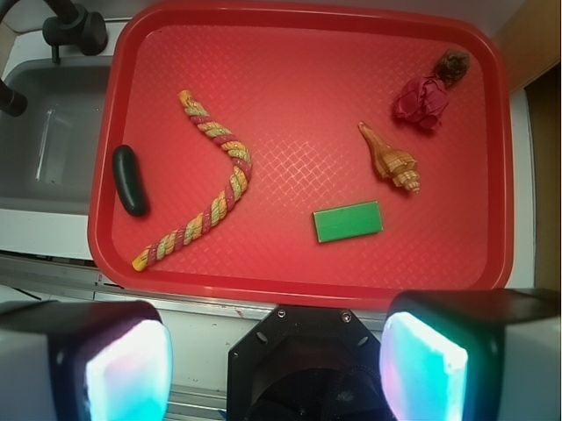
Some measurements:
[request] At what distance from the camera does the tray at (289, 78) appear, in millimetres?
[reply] 294 millimetres.
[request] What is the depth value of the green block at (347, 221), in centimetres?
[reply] 26.8 centimetres or so.
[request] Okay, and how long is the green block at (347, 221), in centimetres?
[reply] About 6.2 centimetres.
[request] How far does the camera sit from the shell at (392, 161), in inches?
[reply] Roughly 10.2 inches.
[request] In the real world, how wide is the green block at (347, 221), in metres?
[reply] Around 0.029 metres, I'd say.
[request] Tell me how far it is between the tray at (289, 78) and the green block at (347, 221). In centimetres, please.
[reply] Roughly 15.7 centimetres.
